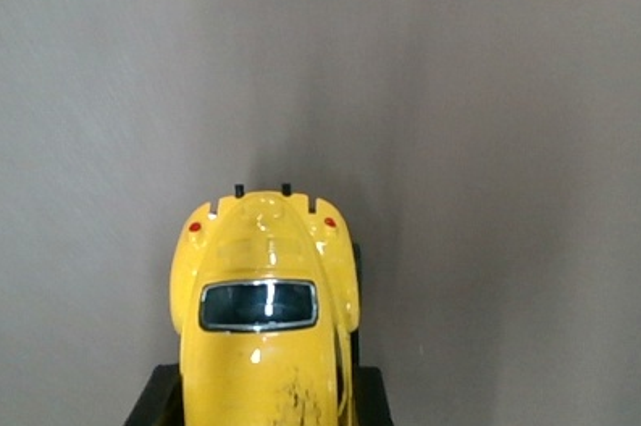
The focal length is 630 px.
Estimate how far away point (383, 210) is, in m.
0.218
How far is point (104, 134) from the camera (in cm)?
20.6
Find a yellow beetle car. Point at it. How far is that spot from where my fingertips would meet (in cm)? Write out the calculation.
Where the fingertips would meet: pixel (266, 400), depth ≈ 16.4 cm
Yellow beetle car: pixel (265, 310), depth ≈ 14.0 cm
Forward = object depth − fingertip depth = 14.0 − 16.4 = -2.4 cm
Right of the fingertips ≈ 0.1 cm
Down from the fingertips ≈ -2.9 cm
Distance = √(forward² + right² + down²) = √((-2.4)² + 0.1² + (-2.9)²) = 3.8 cm
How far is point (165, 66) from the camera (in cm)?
20.6
